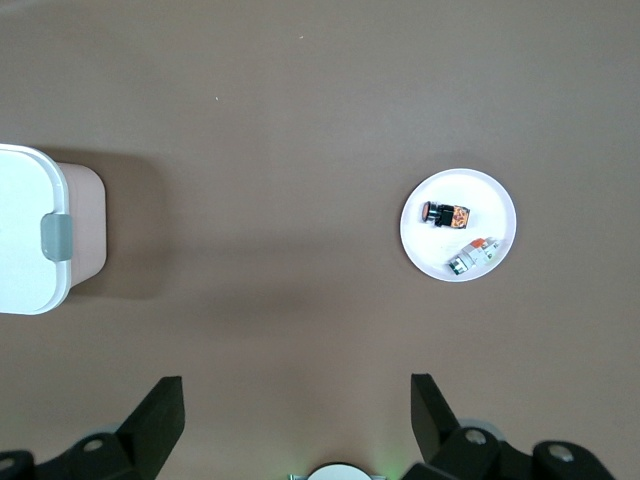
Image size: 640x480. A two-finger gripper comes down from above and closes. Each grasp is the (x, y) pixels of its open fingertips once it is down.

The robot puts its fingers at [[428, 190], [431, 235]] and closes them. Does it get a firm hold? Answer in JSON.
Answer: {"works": true}

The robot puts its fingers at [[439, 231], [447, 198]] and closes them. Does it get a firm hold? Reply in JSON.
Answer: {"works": true}

